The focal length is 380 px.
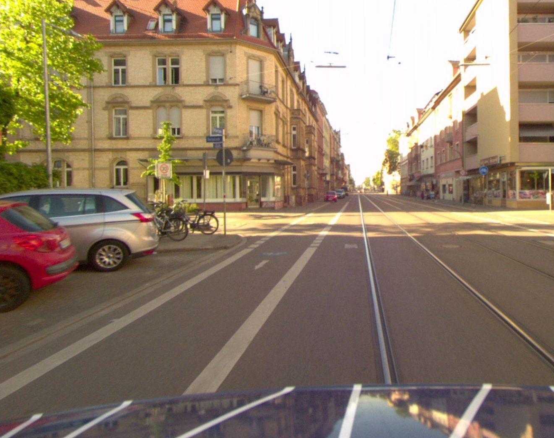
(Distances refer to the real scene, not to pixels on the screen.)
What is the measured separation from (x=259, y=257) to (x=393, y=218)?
11837 mm

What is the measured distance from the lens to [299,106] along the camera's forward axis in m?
42.6

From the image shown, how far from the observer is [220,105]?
93.6ft

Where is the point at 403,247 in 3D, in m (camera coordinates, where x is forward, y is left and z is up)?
(10.23, -3.57, -0.81)

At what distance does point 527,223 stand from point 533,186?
701 inches

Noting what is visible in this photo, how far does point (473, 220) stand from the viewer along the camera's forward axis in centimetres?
1753

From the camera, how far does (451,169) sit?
43147mm

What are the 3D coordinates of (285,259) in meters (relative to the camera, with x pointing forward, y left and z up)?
(9.77, -0.30, -0.98)

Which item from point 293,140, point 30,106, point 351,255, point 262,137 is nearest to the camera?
point 351,255

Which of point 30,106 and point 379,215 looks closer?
point 30,106

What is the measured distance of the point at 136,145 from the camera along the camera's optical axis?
30083mm

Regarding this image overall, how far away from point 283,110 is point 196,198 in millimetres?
10532

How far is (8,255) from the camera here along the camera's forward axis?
5.95 meters

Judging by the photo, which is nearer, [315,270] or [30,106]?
[315,270]

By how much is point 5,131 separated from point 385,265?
1705 cm

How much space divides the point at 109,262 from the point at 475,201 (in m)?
33.9

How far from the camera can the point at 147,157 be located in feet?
98.4

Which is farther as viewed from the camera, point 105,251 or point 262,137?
point 262,137

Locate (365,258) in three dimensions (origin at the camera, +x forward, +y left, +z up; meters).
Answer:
(8.99, -2.17, -0.95)

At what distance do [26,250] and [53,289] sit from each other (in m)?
0.65

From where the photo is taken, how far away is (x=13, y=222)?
21.1 ft

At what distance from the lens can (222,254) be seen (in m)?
11.0

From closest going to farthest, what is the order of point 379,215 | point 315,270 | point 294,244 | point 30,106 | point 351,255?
point 315,270 → point 351,255 → point 294,244 → point 30,106 → point 379,215
